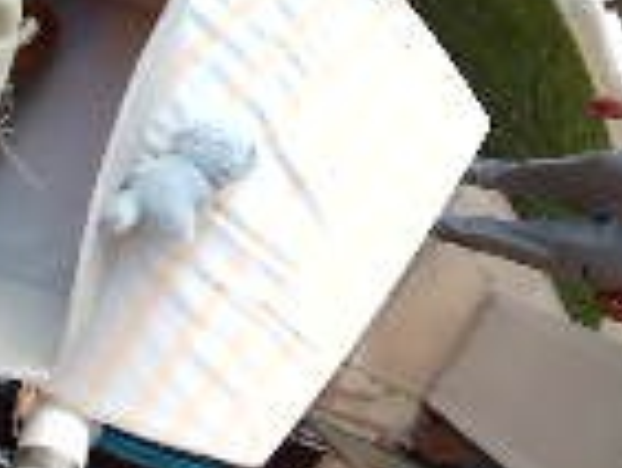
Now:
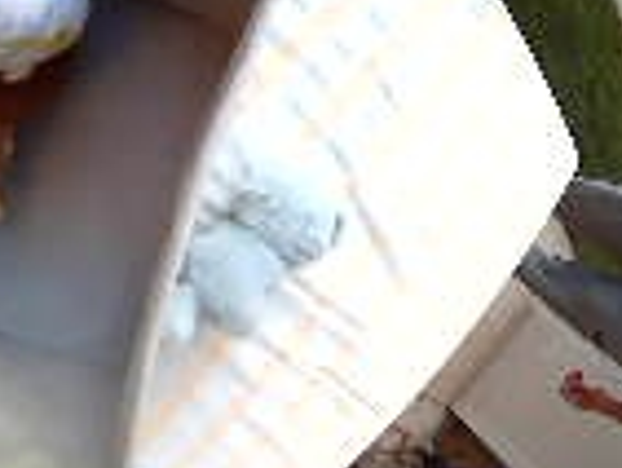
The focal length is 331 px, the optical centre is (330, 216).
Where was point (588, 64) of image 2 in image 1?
[530, 61]
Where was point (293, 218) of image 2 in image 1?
[214, 144]
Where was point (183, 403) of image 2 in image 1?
[133, 334]
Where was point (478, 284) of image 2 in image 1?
[400, 230]
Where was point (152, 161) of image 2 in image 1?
[111, 113]
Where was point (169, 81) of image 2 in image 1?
[125, 55]
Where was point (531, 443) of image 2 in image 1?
[507, 426]
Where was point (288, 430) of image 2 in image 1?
[234, 369]
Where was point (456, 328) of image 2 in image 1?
[385, 272]
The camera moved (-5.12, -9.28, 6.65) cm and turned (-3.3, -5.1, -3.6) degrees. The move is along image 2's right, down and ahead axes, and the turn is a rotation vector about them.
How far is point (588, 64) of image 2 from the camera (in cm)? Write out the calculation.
In image 1: (530, 61)
Lens distortion: too large to triangulate
Estimated depth ≈ 143.7 cm
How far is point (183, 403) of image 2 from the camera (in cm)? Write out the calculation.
In image 1: (133, 334)
Lens distortion: too large to triangulate
Estimated depth ≈ 31.0 cm
